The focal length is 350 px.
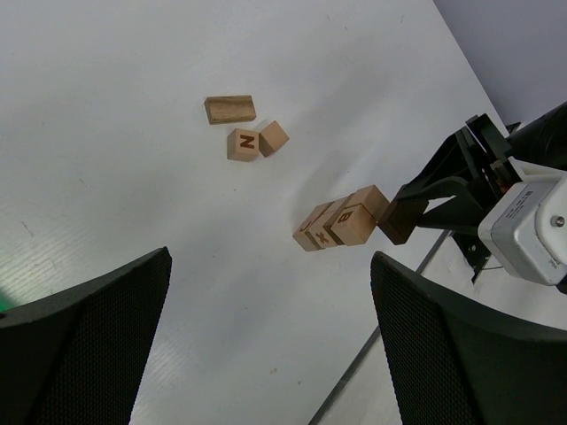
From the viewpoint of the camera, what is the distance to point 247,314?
16.13 inches

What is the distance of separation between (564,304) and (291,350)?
70.6 cm

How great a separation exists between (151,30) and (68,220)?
0.787 ft

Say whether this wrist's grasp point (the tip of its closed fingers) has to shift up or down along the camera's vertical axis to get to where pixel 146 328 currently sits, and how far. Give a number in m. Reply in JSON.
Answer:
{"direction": "down", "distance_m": 0.023}

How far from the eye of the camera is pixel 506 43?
27.21 inches

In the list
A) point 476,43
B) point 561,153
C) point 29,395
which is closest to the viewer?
point 29,395

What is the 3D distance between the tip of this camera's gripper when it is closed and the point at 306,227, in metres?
0.29

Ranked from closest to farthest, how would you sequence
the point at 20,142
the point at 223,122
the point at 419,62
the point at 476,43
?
the point at 20,142
the point at 223,122
the point at 419,62
the point at 476,43

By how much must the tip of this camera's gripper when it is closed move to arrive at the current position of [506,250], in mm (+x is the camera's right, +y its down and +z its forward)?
(122, 1, 28)

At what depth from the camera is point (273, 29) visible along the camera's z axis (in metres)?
0.49

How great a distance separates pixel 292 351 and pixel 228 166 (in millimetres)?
243

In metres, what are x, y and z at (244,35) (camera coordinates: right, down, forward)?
(-0.051, -0.243, 0.467)

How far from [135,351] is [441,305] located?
0.315 ft

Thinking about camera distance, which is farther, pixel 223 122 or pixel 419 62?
pixel 419 62

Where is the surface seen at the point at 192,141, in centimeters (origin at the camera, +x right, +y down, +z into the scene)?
(-10.6, -8.7, 41.0)

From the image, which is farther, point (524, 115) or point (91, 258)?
point (524, 115)

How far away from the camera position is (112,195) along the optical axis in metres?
0.36

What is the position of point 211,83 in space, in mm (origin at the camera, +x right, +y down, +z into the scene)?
(-89, -164, 433)

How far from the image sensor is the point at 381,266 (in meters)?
0.13

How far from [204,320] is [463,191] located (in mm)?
290

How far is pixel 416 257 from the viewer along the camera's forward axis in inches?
22.01

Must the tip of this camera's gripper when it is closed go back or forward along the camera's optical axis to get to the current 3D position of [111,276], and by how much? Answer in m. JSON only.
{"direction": "back", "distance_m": 0.041}

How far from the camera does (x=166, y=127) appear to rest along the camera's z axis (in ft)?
1.30

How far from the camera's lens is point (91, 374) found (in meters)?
0.09

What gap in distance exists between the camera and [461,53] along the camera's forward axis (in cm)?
70.9

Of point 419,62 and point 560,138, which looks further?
point 419,62

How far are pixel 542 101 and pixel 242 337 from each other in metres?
0.77
